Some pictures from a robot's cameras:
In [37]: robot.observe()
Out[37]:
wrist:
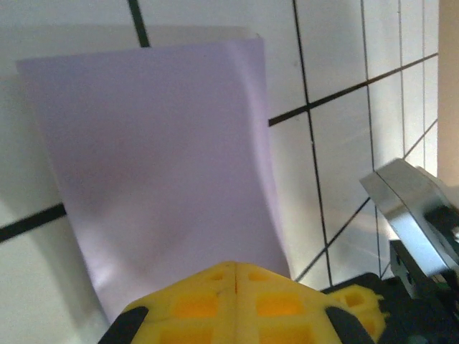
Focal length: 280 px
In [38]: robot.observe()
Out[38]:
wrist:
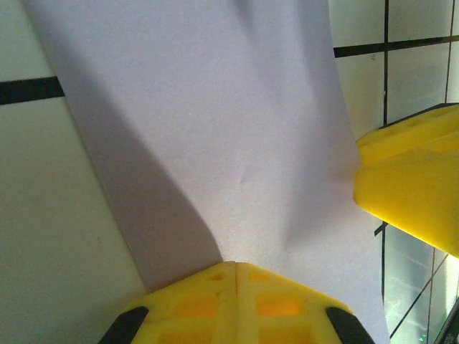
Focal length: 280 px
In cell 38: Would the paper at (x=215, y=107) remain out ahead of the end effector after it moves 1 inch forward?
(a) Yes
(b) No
(b)
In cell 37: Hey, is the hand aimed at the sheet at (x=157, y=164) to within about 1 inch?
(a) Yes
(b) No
(b)
